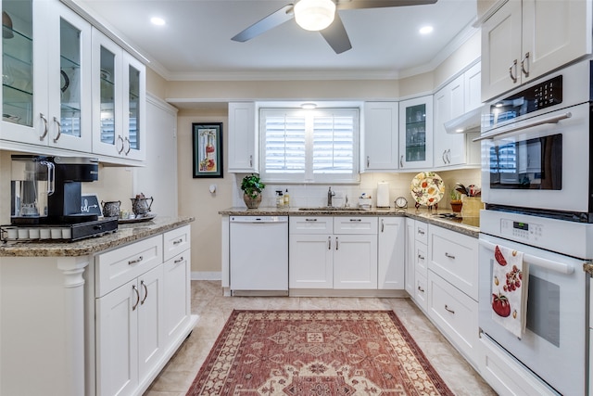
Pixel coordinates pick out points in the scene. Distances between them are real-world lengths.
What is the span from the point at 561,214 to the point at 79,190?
2235mm

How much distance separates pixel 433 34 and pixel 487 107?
139 cm

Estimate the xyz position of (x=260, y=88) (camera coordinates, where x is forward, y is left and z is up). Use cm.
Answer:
(343, 44, 134)

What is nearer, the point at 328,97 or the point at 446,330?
the point at 446,330

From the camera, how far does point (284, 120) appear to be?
12.0 feet

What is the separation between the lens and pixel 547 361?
1.19m

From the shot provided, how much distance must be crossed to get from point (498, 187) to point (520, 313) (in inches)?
24.9

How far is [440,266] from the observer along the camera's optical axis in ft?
7.41

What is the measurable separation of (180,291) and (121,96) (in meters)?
1.45

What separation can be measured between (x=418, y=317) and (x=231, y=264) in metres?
1.96

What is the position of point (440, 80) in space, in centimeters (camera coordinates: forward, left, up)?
(296, -152, 124)

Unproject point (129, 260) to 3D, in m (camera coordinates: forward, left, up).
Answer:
(1.46, 0.87, -0.32)

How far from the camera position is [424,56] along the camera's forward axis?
2996 millimetres

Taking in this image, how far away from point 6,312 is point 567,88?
8.01 ft

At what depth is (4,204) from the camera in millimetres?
1527

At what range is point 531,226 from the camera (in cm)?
128

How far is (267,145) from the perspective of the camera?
3.66 m

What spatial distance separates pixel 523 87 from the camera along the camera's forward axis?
4.37ft

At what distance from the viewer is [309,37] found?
2600 millimetres

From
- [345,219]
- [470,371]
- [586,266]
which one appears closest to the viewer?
[586,266]

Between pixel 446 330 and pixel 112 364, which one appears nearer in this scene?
pixel 112 364

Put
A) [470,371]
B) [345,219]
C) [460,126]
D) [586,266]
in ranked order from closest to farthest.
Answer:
[586,266], [470,371], [460,126], [345,219]

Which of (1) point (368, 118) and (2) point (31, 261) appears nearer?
(2) point (31, 261)
